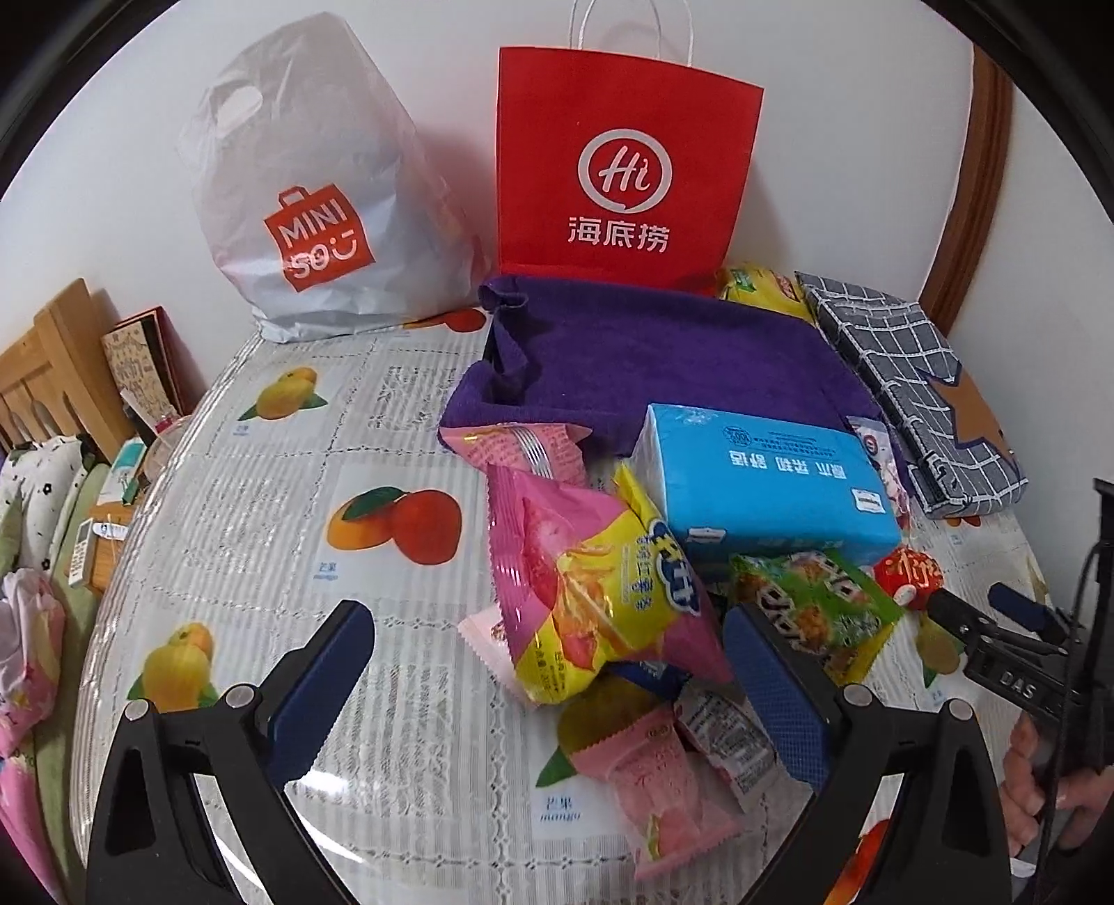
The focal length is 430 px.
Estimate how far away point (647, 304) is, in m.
0.39
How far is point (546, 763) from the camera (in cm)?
16.0
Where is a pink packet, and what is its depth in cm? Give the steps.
Pixel: (523, 447)
Opposite edges: (440, 432), (582, 456)
Size in pixels = sqrt((582 - 440)^2 + (456 - 432)^2) = 144 px
Physical size: about 7.3 cm
Distance from the camera = focal length * physical size / size in pixels = 430 * 7.3 / 144 = 21.8 cm
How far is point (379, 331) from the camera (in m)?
0.37
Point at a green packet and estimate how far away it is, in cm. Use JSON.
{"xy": [821, 604], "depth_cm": 14.3}
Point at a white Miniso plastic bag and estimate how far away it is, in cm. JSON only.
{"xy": [326, 215], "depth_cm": 27.2}
